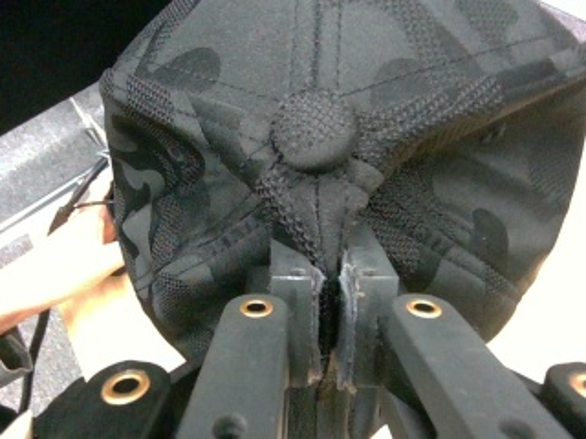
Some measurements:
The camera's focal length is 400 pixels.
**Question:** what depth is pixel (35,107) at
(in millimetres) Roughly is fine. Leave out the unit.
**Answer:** 1309

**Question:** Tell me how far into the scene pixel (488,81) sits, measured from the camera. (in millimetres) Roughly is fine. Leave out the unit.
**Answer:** 95

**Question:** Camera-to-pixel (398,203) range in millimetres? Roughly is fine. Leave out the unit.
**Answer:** 107

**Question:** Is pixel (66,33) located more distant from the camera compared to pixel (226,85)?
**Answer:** yes

